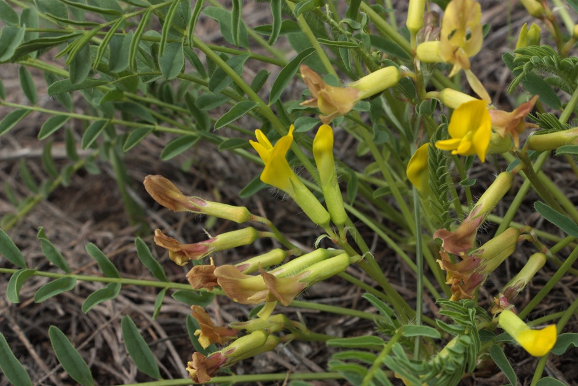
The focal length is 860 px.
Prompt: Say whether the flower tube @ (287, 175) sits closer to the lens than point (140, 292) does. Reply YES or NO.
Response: YES

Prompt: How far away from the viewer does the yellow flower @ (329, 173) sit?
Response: 18.9 cm

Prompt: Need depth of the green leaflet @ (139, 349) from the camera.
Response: 21.0 cm

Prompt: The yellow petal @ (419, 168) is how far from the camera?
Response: 18.6 cm

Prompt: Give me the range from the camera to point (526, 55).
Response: 19.1 cm

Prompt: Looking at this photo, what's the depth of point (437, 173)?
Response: 18.2 cm

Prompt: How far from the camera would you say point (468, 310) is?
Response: 17.5 cm

